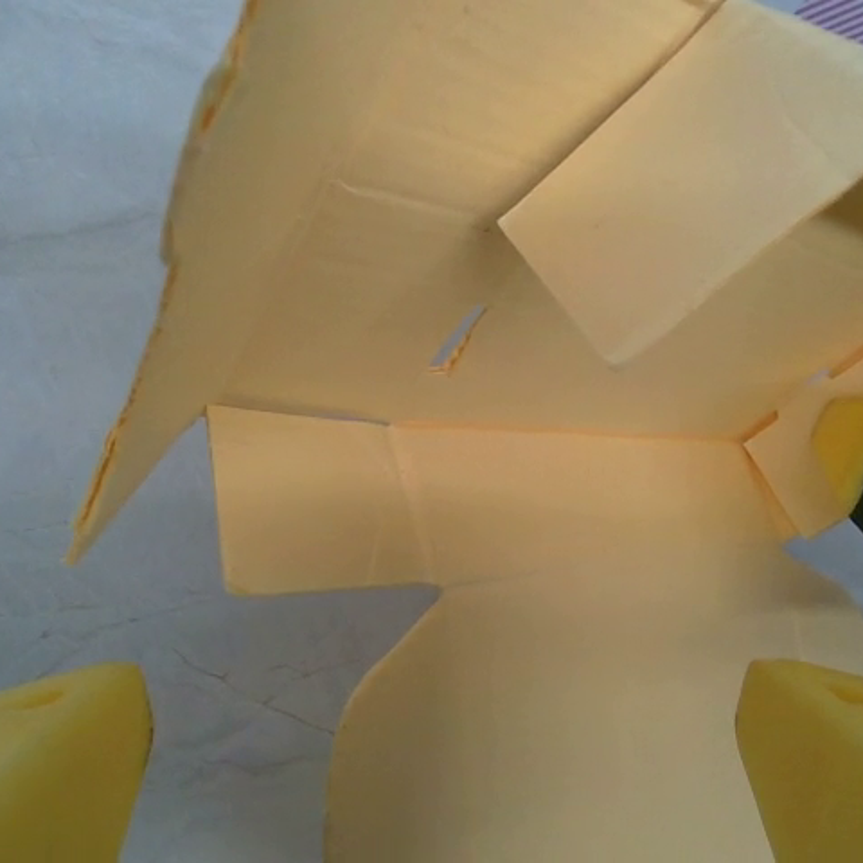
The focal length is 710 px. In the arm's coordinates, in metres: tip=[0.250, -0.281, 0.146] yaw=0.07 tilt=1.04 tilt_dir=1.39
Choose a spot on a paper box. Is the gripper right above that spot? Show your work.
Paper box: pixel (649, 232)
Going straight down, the gripper lands at: (264, 779)
Error right in the picture ~ 0.015 m
Error up in the picture ~ 0.054 m
Picture right, in the arm's axes = (cos(yaw), sin(yaw)) = (cos(0.07), sin(0.07)) = (0.998, 0.070)
Picture up, in the arm's axes = (-sin(yaw), cos(yaw)) = (-0.070, 0.998)
Move = error right * picture right + error up * picture up = 0.015 * (0.998, 0.070) + 0.054 * (-0.070, 0.998) = (0.011, 0.055) m
Target = tip + move = (0.250, -0.281) + (0.011, 0.055) = (0.261, -0.226) m
Distance to move = sqrt(0.011**2 + 0.055**2) = 0.056 m
Lined up (within 0.02 m)? 0.056 >= 0.02, so no
